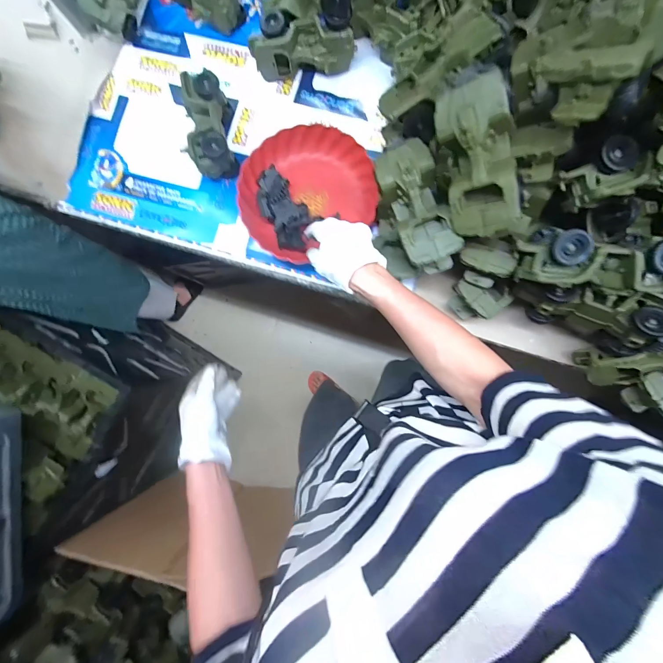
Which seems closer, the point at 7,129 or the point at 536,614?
the point at 536,614

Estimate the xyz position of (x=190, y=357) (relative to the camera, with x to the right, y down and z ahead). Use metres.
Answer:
(-0.479, 0.089, 1.103)

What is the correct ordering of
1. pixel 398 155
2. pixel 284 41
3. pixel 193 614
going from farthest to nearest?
pixel 284 41 → pixel 398 155 → pixel 193 614

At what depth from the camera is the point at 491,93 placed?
1.188 ft

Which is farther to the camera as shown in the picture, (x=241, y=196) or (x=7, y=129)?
(x=7, y=129)

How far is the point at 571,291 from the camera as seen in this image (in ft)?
1.482

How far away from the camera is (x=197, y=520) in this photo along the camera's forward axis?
385 mm

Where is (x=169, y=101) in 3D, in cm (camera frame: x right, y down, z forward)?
(-32.5, -46.0, 64.9)

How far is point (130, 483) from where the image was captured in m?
0.945

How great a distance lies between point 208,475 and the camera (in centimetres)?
41.4

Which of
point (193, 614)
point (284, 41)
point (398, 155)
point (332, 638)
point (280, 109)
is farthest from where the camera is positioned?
point (280, 109)

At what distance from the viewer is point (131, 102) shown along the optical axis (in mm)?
647

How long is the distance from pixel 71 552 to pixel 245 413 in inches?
24.41

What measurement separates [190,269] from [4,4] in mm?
690

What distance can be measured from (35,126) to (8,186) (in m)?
0.139

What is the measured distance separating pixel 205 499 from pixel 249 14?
868mm

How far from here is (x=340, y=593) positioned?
0.663 ft

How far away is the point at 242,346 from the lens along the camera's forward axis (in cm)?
131.7

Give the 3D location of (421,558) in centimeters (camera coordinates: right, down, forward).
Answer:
(5.3, 13.2, 19.0)

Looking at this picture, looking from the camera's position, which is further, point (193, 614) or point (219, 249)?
point (219, 249)

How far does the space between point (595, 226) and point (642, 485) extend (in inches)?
17.85

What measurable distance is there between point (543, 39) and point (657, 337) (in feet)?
1.317

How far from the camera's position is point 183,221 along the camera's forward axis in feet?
2.078
